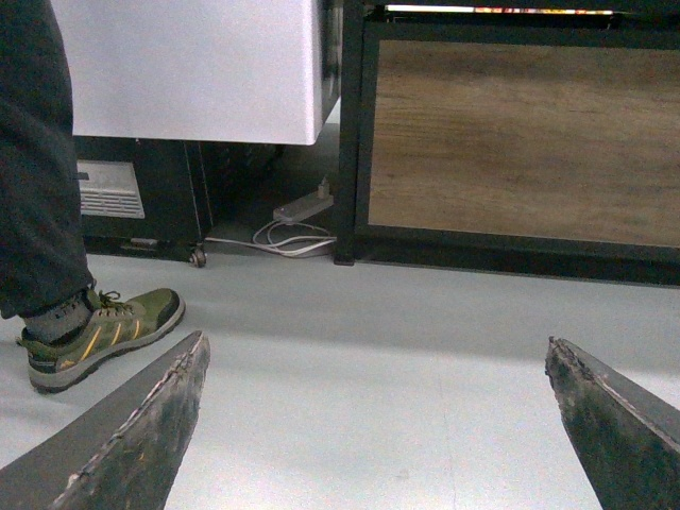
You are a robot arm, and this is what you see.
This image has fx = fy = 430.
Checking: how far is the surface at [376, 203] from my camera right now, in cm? 92.3 centimeters from the camera.
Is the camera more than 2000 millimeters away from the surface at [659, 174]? nope
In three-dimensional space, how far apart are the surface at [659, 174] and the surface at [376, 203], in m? Close to 0.557 meters.
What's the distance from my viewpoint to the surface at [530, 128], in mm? The depth is 805 millimeters.
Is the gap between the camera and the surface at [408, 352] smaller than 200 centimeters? yep
